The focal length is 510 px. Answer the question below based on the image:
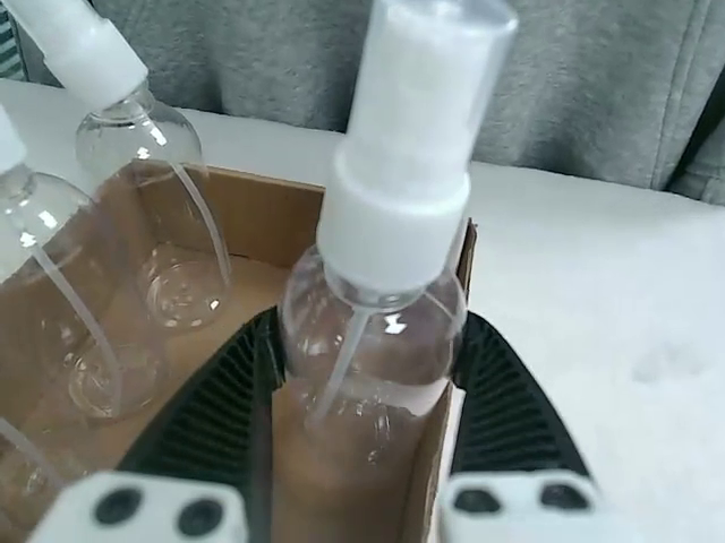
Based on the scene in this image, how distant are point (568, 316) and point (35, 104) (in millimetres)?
403

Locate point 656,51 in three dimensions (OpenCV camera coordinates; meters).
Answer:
(0.156, -0.121, 0.281)

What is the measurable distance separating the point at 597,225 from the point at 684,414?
0.122 meters

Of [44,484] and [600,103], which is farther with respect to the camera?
[600,103]

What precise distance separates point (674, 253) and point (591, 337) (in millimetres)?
90

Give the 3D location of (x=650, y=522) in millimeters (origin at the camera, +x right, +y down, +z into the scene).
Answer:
(102, 91, 186)

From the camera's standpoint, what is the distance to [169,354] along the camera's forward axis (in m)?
0.229

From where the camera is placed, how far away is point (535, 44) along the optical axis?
290 millimetres

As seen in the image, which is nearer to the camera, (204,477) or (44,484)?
(204,477)

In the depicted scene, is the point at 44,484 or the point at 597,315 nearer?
the point at 44,484

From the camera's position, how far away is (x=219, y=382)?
0.105 metres

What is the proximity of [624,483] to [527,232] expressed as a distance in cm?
14.3

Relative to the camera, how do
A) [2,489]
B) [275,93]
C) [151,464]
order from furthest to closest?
[275,93], [2,489], [151,464]

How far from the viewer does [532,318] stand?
25.0 centimetres

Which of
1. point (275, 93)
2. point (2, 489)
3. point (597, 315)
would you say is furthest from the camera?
point (275, 93)

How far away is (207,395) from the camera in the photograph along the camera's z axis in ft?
0.330

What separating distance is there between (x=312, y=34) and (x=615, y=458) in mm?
289

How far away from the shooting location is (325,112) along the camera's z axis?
362 millimetres

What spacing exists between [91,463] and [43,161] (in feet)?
0.800

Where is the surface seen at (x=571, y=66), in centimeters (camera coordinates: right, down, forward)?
(11.6, -12.0, 29.8)

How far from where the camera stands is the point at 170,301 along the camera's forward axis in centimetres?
24.2

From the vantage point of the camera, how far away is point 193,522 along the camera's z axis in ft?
0.236

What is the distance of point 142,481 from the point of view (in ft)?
0.249
